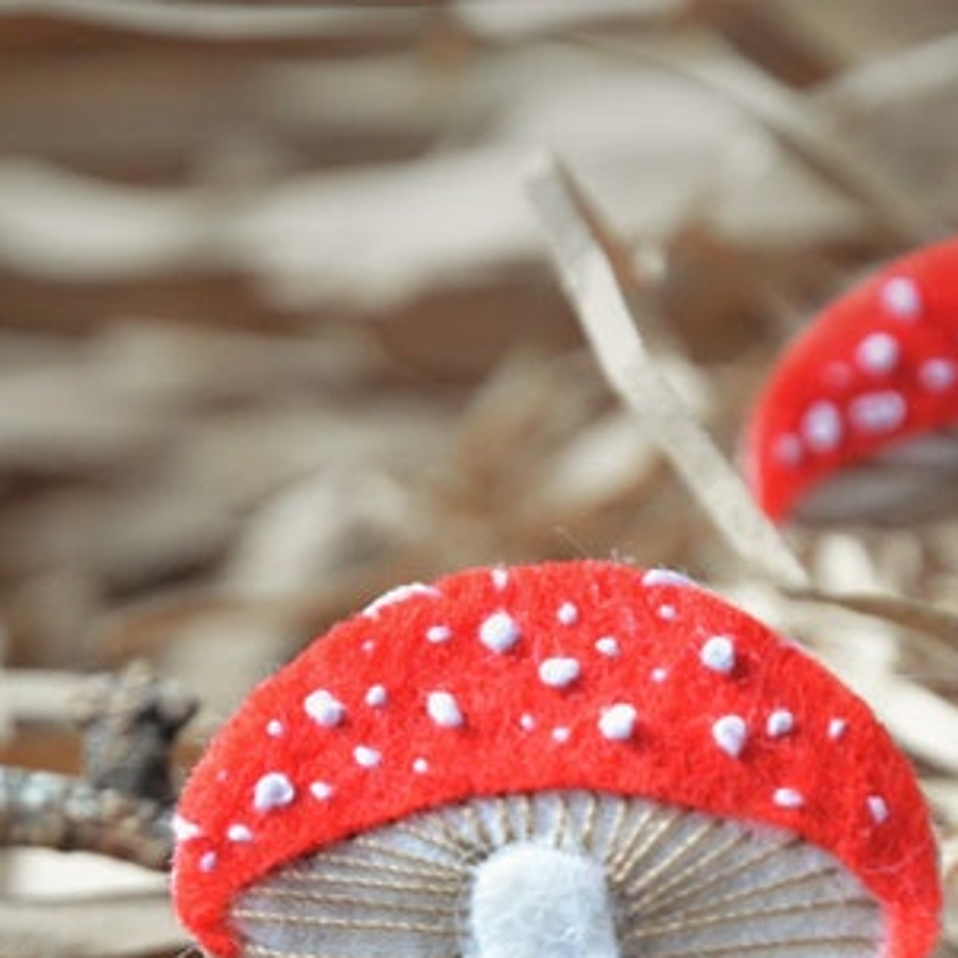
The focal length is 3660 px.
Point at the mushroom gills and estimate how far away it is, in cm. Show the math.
Pixel: (657, 905)
Endpoints: (237, 905), (880, 911)
Apparent size = √((880 - 237)² + (911 - 905)²) = 643 px
True size ≈ 4.3 cm
Depth = focal length × true size / apparent size = 3660 × 4.3 / 643 = 24.5 cm
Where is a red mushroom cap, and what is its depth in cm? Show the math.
Pixel: (552, 733)
Endpoints: (214, 739), (895, 746)
Apparent size = √((895 - 214)² + (746 - 739)²) = 681 px
True size ≈ 4.4 cm
Depth = focal length × true size / apparent size = 3660 × 4.4 / 681 = 23.6 cm
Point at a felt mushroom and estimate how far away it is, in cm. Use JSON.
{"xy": [558, 880], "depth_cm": 24.0}
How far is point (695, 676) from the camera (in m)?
0.236
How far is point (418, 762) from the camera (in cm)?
23.5
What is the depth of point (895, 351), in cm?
30.2
